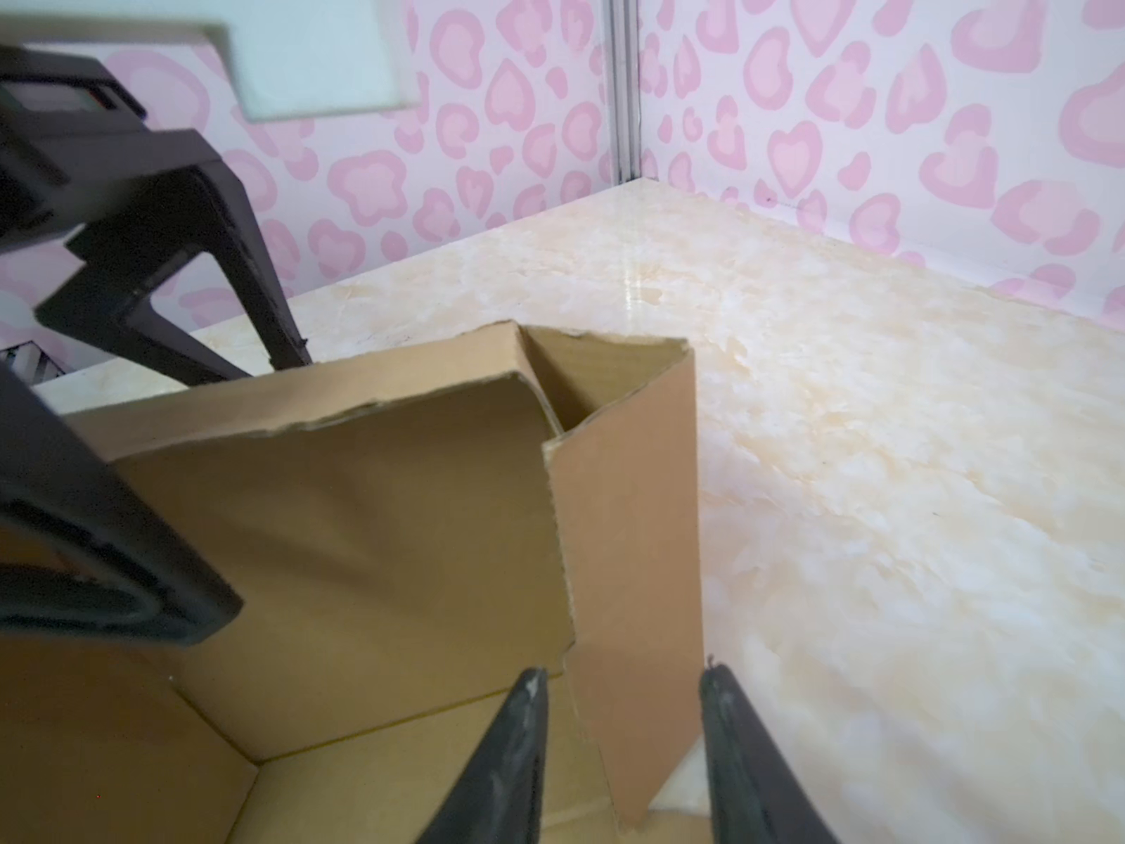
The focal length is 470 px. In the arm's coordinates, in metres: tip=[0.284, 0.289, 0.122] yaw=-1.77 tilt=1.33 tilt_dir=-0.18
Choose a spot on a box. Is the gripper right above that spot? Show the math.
Box: pixel (256, 745)
Going straight down, the gripper lands at: (645, 831)
Error right in the image ≈ -0.145 m
Error up in the image ≈ 0.020 m
Image right, in the arm's axes = (cos(yaw), sin(yaw)) = (cos(-1.77), sin(-1.77)) = (-0.198, -0.980)
Image up, in the arm's axes = (-sin(yaw), cos(yaw)) = (0.980, -0.198)
Move = error right × image right + error up × image up = -0.145 × (-0.198, -0.980) + 0.020 × (0.980, -0.198) = (0.048, 0.138) m
Target = tip + move = (0.284, 0.289) + (0.048, 0.138) = (0.332, 0.427) m
Length of the move = √(0.048² + 0.138²) = 0.146 m
Lined up (within 0.02 m)? 0.146 ≥ 0.02, so no
